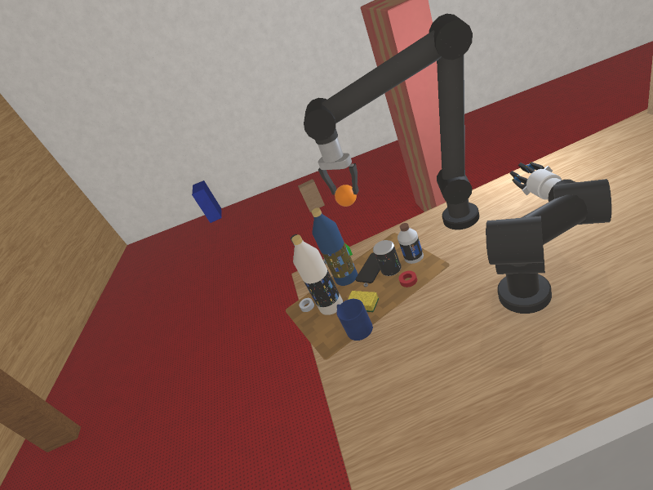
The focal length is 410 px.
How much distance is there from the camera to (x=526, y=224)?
0.914 metres

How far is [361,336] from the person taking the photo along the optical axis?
126.8 centimetres

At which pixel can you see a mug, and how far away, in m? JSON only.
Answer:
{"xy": [355, 325], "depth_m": 1.239}

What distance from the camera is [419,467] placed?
93.8cm

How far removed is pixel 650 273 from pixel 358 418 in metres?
0.866

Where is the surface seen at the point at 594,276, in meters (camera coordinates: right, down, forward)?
(0.748, 0.088, 1.153)

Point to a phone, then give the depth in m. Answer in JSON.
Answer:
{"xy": [369, 270], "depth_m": 1.499}

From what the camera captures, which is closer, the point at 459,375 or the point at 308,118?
the point at 459,375

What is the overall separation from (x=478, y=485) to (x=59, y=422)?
8.575 feet

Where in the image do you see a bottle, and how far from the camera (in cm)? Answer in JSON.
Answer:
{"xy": [316, 276], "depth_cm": 131.0}

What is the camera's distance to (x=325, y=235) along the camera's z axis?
4.471 feet

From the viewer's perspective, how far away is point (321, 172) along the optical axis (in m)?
1.449

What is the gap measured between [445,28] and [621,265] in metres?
0.813

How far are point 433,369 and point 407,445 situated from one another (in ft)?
0.700

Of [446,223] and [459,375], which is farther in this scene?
[446,223]

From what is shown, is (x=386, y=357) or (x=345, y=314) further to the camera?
(x=345, y=314)

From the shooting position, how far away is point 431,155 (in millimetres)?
2299

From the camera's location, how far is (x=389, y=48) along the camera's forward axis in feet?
6.732

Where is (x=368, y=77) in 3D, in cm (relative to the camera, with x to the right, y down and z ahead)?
(12.4, -49.6, 122.2)

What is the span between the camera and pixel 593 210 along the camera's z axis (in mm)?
980
